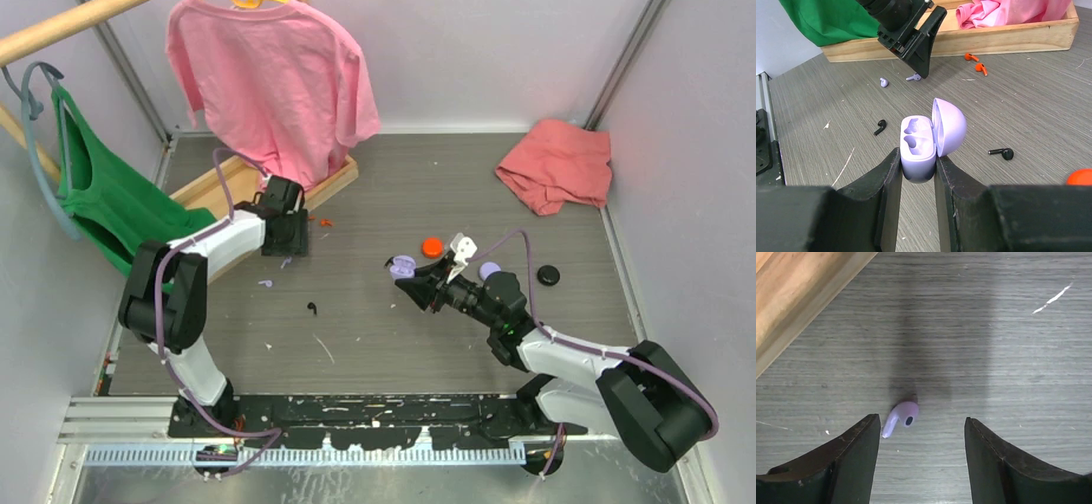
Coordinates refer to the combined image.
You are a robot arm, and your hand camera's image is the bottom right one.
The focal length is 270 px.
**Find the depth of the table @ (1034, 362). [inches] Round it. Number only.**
6

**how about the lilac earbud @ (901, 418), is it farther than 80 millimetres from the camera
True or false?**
True.

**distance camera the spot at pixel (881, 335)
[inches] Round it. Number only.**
6

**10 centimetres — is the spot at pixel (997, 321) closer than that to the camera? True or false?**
False.

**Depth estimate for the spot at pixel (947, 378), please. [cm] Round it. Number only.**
16

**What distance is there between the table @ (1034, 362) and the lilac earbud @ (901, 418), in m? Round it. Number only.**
0.09

